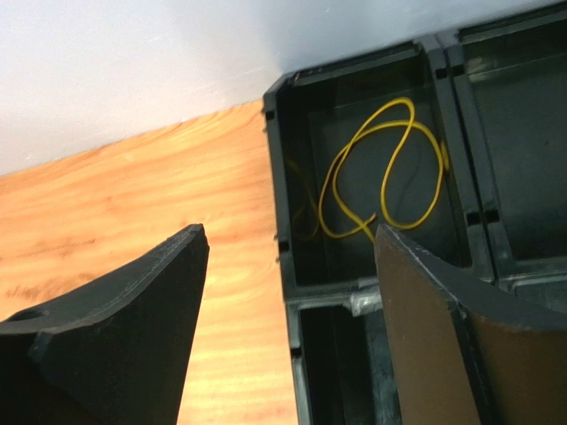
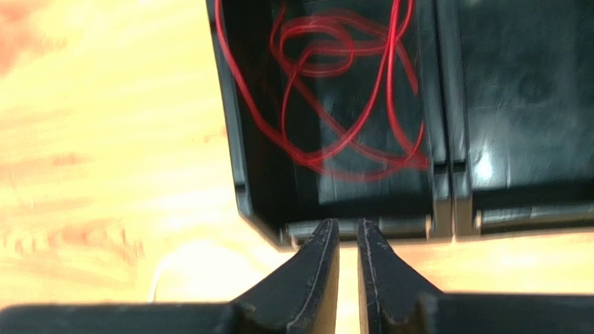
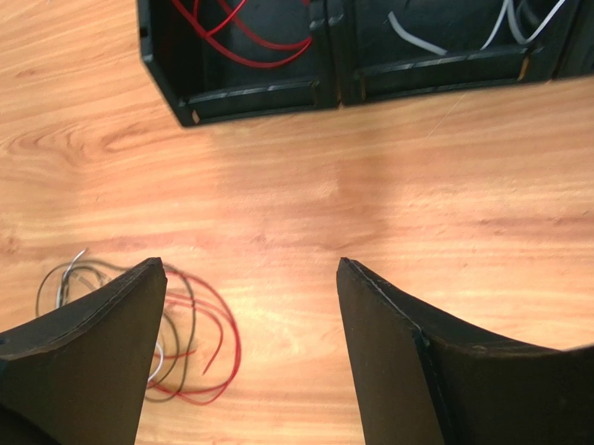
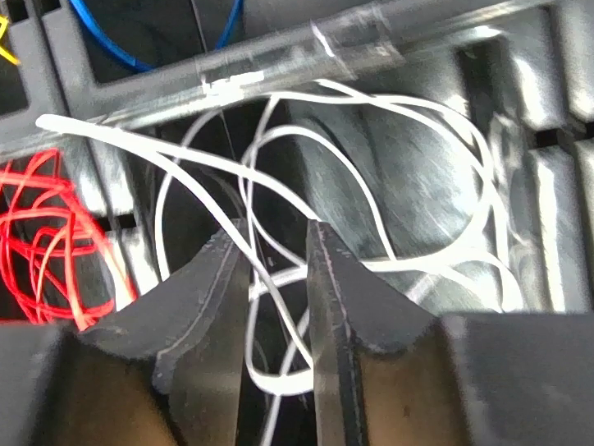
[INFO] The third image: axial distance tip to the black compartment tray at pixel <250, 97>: 160mm
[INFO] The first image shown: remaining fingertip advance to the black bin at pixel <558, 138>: 135mm
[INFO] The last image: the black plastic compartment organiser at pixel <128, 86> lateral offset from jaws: left 37mm
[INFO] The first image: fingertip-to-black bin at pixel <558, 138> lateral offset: right 190mm
